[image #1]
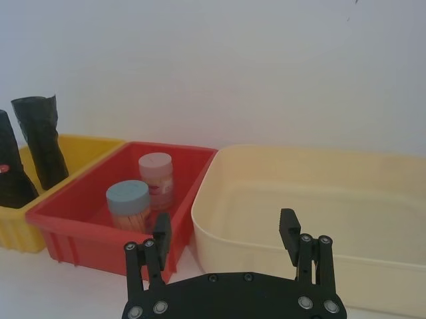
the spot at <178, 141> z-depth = 21 inches
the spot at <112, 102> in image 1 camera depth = 21 inches
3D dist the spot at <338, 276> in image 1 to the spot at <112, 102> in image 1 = 20 inches
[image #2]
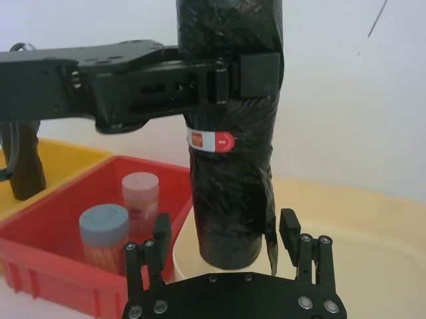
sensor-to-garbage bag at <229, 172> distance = 5 inches
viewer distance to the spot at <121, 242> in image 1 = 10 inches
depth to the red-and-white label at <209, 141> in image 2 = 5 inches
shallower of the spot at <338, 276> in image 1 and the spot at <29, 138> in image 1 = the spot at <338, 276> in image 1
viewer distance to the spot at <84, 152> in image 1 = 20 inches
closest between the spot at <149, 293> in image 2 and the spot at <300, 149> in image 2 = the spot at <149, 293> in image 2
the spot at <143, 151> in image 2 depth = 21 inches
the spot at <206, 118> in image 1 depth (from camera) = 20 inches
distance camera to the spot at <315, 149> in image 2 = 17 inches
